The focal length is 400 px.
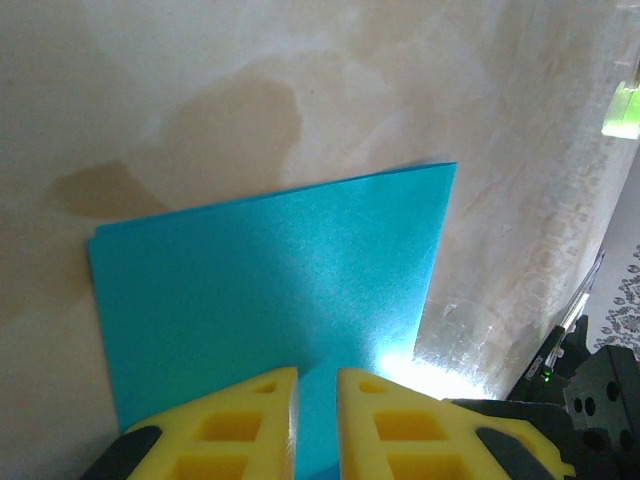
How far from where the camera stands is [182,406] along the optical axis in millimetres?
72

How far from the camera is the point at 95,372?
57mm

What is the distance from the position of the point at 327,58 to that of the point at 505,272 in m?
0.178

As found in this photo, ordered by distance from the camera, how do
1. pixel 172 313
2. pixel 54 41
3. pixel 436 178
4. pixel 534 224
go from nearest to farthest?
pixel 54 41
pixel 172 313
pixel 436 178
pixel 534 224

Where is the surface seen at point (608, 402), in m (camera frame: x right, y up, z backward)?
(0.102, -0.055, -0.134)

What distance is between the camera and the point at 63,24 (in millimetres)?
41

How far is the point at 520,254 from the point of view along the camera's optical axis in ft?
0.723

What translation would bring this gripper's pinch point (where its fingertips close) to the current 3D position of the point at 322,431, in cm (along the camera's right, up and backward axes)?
(0.2, -2.1, -2.0)

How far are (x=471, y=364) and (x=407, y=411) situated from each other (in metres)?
0.173

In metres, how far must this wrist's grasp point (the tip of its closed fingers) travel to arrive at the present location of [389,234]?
0.042

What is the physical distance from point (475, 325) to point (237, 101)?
0.182 m

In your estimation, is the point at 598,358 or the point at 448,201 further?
the point at 598,358

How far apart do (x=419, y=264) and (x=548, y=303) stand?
31.0 cm

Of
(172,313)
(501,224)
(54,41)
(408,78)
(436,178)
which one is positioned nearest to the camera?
(54,41)

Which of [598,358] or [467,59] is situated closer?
[467,59]

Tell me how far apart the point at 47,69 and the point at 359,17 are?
0.053 meters

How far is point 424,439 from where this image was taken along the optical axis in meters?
0.072

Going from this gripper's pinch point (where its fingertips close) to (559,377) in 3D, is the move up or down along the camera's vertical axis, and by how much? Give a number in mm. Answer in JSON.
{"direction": "down", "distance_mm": 106}

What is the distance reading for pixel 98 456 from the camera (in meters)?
0.063

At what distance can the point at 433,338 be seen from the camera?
16.1cm

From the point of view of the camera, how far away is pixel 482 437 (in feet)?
0.202

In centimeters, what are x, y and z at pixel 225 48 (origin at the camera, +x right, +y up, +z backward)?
(-1.2, 2.8, -5.5)

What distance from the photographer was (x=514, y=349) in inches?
12.19

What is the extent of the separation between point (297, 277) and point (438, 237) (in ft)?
0.199

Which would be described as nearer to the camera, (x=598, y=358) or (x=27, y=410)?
(x=27, y=410)

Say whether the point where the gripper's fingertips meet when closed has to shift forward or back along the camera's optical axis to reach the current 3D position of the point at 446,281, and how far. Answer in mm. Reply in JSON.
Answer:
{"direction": "forward", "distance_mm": 56}

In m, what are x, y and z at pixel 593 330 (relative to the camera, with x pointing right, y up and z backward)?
(0.469, -0.146, -0.651)
